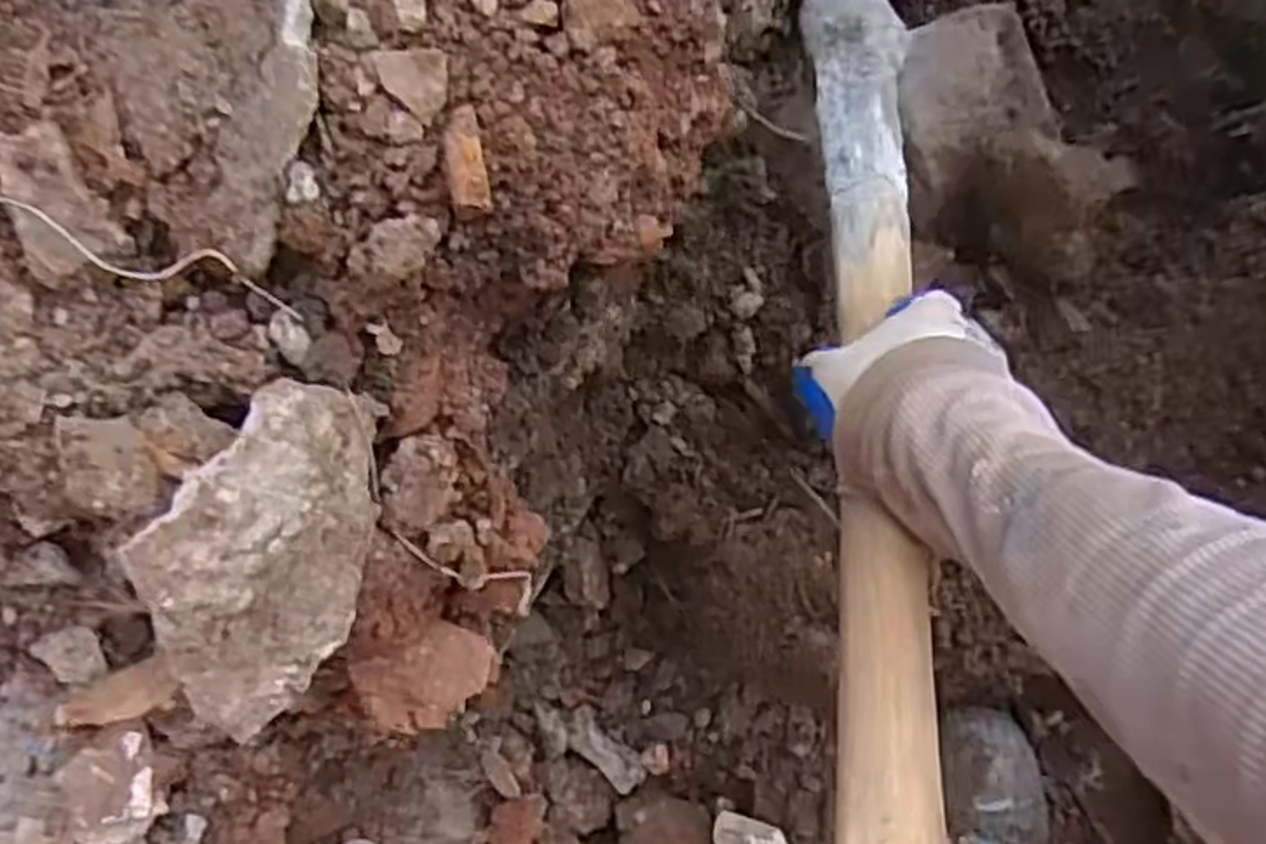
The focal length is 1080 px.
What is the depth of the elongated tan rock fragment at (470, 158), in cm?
41.5
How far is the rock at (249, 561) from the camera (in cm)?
42.7
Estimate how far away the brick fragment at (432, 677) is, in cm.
53.6
